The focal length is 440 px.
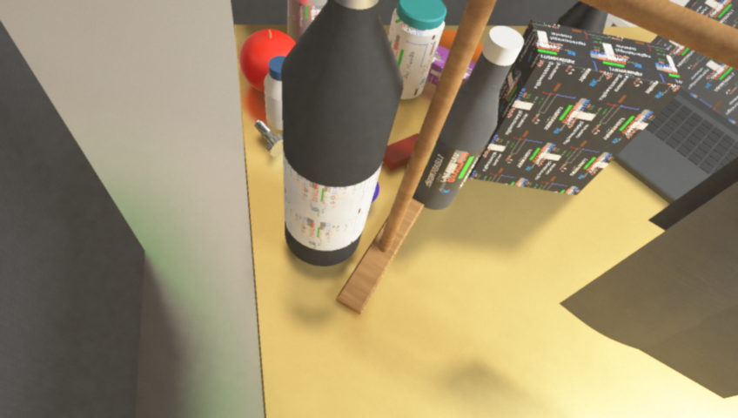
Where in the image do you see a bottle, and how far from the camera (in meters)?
(468, 121), 0.422 meters

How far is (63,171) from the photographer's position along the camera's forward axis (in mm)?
758

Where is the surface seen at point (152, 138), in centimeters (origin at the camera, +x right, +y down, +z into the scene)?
(-70.3, -22.8, 141.7)

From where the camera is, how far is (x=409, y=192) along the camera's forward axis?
1.280 feet

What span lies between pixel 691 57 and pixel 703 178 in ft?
0.742

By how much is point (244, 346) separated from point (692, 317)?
3.336 ft

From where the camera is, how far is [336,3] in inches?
9.99

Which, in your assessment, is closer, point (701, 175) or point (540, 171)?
point (540, 171)

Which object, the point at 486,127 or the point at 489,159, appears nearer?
the point at 486,127

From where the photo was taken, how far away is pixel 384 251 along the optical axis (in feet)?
1.604

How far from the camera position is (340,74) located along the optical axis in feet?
0.899

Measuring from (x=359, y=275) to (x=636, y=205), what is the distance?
1.342ft

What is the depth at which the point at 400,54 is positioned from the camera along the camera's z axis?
57.5 centimetres

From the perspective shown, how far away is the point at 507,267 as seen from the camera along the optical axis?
1.704 feet

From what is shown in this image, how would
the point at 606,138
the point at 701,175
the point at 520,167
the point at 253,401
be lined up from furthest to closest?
the point at 253,401
the point at 701,175
the point at 520,167
the point at 606,138

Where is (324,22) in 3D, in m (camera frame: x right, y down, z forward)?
(-0.027, -0.114, 0.266)

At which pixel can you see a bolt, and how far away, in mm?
(272, 139), 533 mm

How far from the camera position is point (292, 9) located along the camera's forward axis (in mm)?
590

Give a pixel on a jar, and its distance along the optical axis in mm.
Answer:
(416, 40), 552 mm

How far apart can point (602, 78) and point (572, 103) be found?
0.123 feet

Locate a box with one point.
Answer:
[573, 106]
